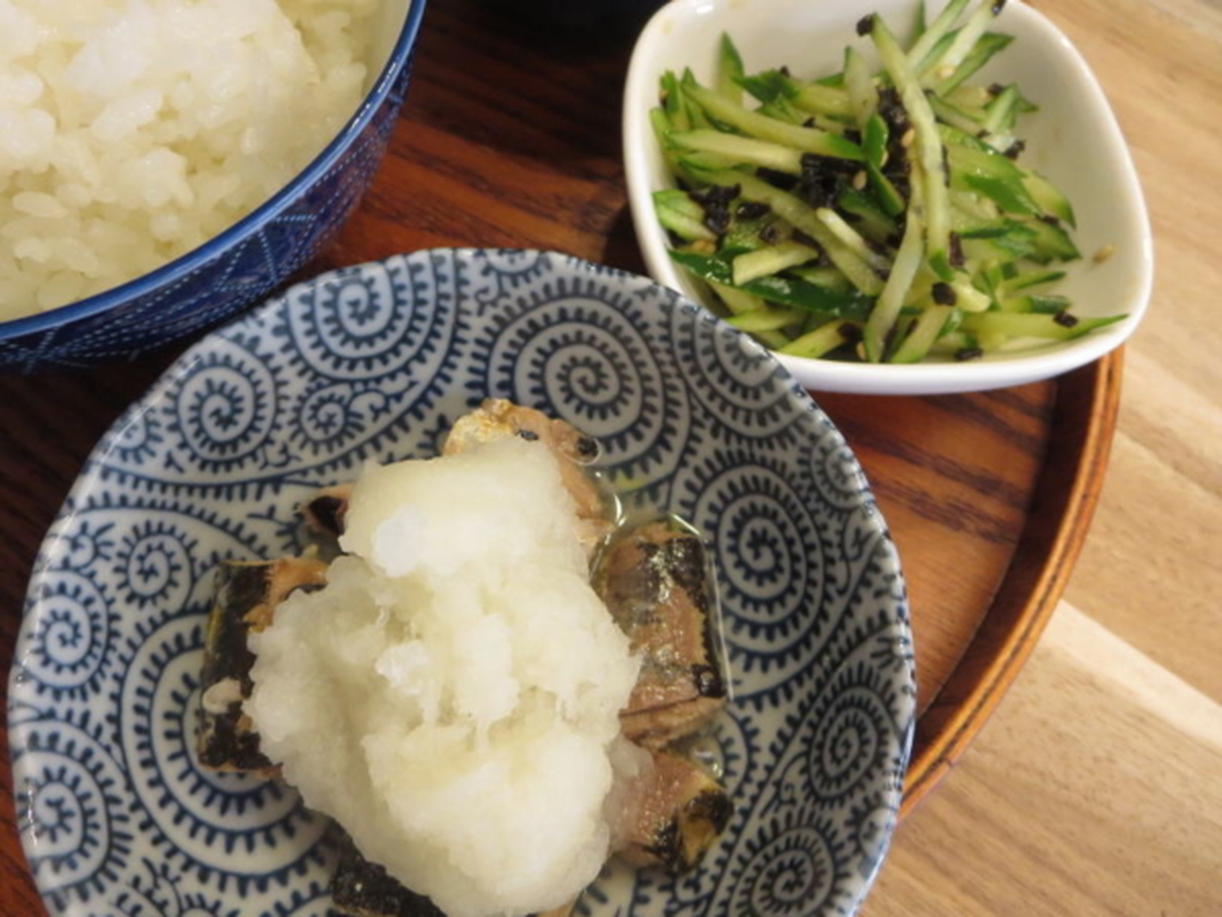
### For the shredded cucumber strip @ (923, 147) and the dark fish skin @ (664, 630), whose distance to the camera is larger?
shredded cucumber strip

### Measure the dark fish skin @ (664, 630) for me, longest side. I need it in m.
0.03

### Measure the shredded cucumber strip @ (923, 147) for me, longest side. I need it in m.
0.05

